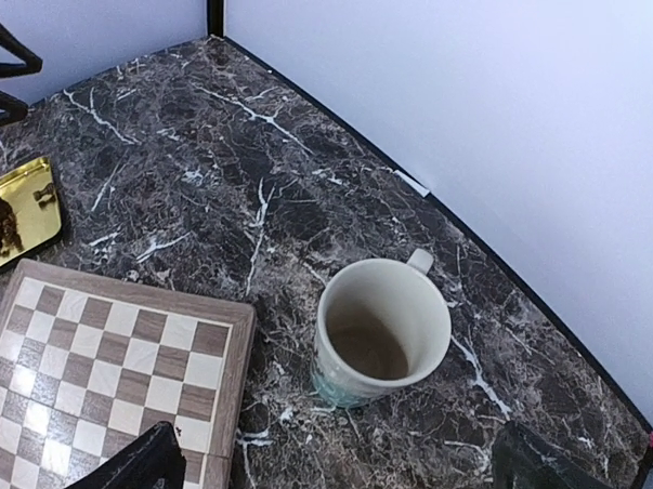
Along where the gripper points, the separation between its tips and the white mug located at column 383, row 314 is 190 millimetres.
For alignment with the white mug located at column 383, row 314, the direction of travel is right.
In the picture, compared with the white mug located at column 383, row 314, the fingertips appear lower.
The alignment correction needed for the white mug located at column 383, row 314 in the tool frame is 37 millimetres to the right and 82 millimetres down.
